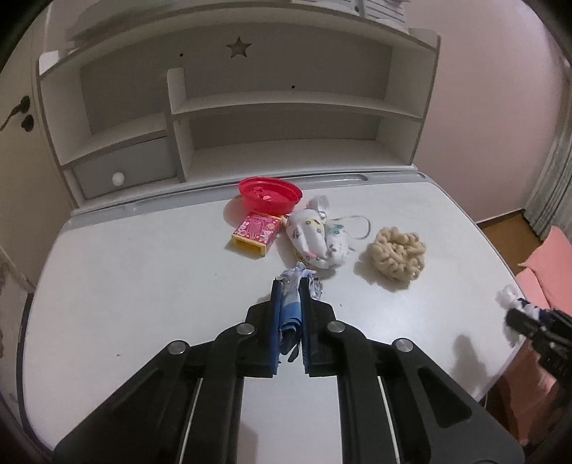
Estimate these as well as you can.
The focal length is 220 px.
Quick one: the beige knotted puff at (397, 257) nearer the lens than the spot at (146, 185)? Yes.
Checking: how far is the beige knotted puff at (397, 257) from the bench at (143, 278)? Approx. 28.5 cm.
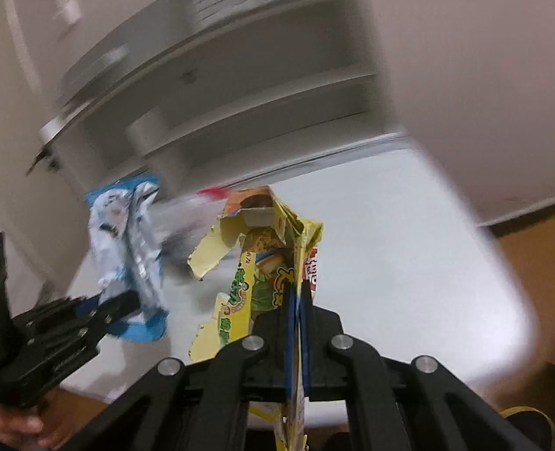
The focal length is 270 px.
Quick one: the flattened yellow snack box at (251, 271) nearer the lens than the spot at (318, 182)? Yes.
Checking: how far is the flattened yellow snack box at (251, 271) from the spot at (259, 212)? Approx. 3.7 cm.
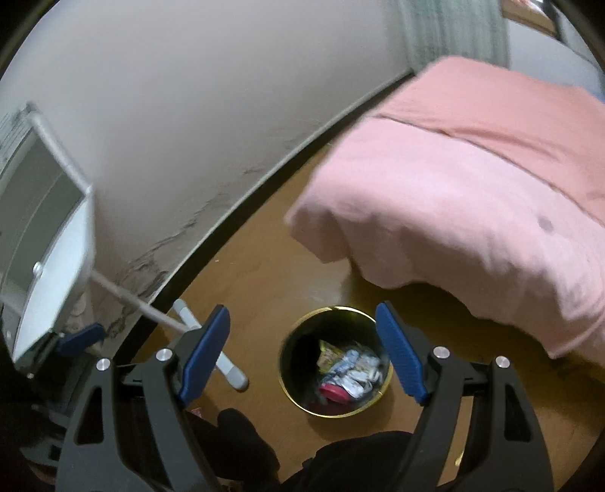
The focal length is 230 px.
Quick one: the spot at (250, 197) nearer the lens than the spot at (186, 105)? No.
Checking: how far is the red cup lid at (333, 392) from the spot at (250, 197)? Approx. 91.9 cm.
